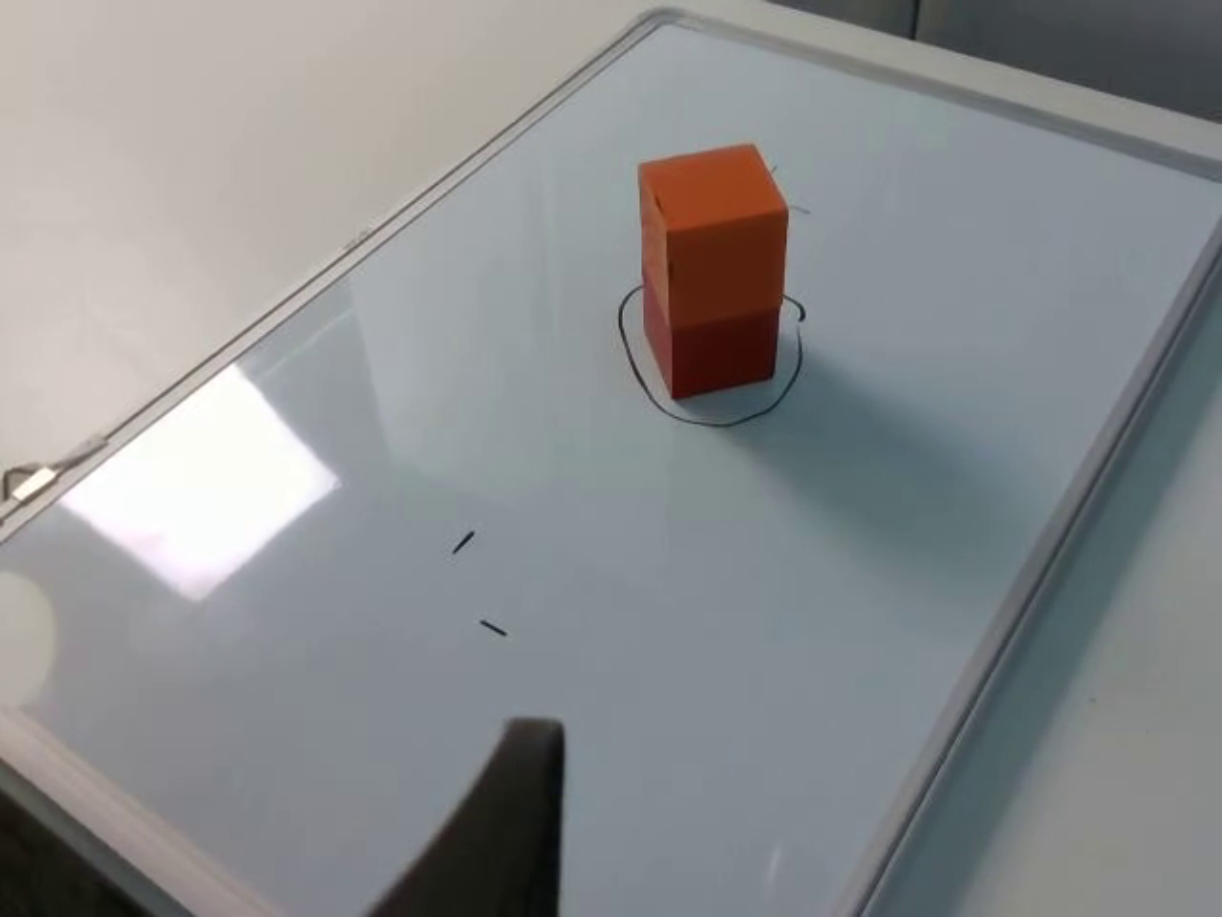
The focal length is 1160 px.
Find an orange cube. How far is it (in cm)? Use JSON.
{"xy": [715, 214], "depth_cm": 45.5}
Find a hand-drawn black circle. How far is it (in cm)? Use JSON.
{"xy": [718, 425], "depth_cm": 51.8}
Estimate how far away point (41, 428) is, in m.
0.55
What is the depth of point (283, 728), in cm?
43.1
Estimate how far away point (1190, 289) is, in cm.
56.4
